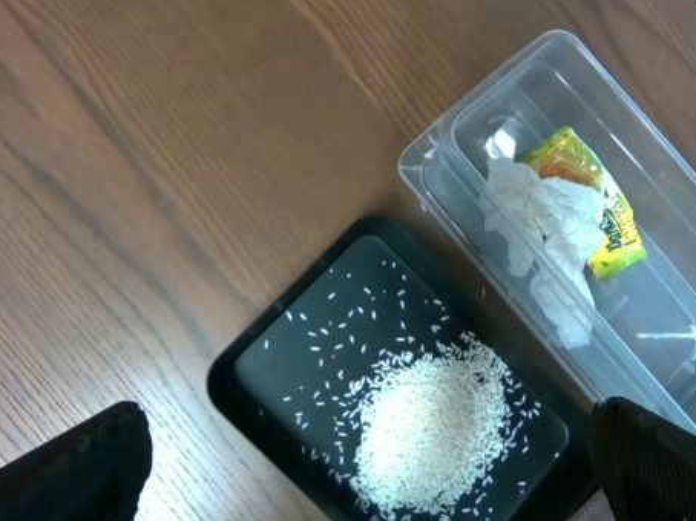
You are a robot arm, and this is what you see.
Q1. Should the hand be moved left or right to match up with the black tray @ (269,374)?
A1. left

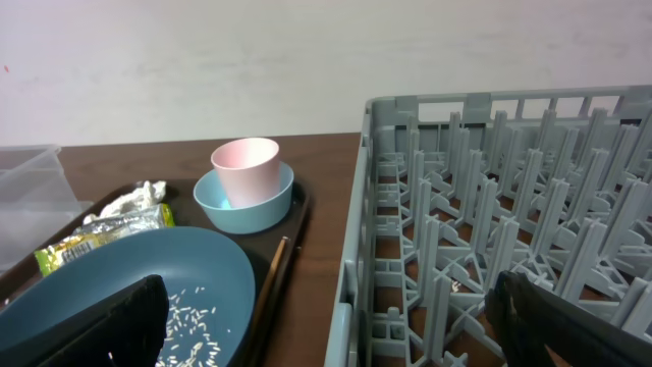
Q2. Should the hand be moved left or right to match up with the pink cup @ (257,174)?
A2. left

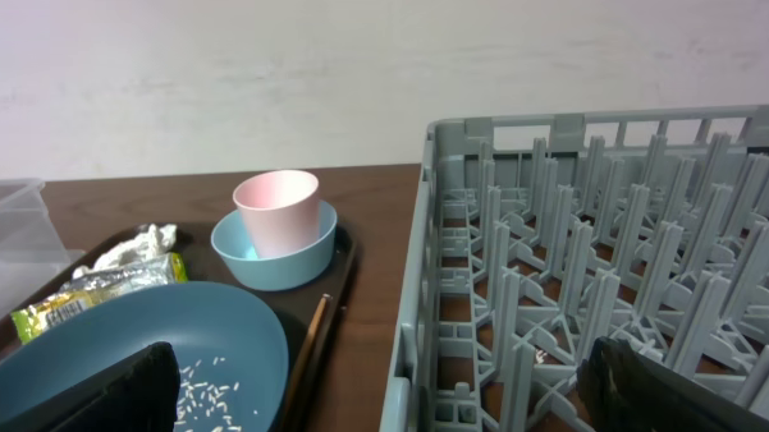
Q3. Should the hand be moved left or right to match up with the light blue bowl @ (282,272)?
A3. left

